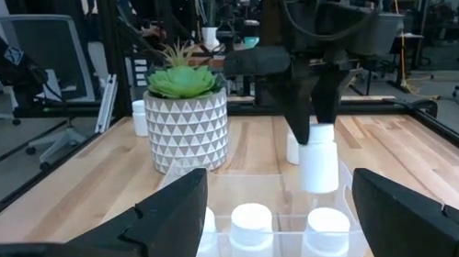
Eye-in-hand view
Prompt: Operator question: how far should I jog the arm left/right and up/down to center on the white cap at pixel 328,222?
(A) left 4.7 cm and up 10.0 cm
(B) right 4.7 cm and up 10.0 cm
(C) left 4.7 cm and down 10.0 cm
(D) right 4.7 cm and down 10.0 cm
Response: D

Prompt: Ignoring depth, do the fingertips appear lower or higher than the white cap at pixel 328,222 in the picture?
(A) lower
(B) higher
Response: B

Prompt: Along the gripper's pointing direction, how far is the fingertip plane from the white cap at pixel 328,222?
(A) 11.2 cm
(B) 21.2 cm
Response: A

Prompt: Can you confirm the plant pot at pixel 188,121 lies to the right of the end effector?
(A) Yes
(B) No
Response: B

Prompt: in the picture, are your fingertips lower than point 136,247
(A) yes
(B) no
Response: B

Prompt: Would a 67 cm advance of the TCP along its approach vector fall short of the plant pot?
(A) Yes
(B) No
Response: B

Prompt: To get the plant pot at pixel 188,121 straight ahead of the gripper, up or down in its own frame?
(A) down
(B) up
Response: A

